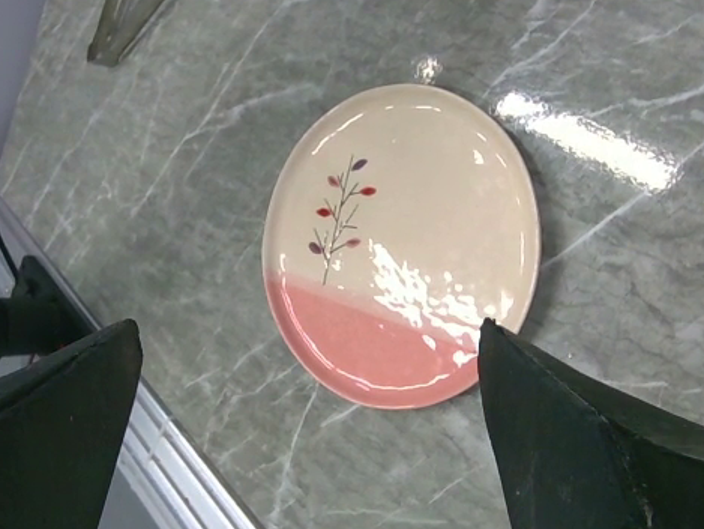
**how much deeper in the frame is the surface at [487, 477] than the surface at [577, 433]
a) 10.4 inches b) 19.8 inches**
a

**How far does the camera sit from the surface at [284, 175]?
a) 5.1 inches b) 9.4 inches c) 17.2 inches**
c

**Is the surface at [466, 392] nearer to the camera than the surface at [652, 241], or the other way round?
a) the surface at [652, 241] b) the surface at [466, 392]**
a

**How far are the surface at [487, 477] and the surface at [284, 175] from each other?
a) 4.9 inches b) 19.4 inches c) 9.7 inches**
c

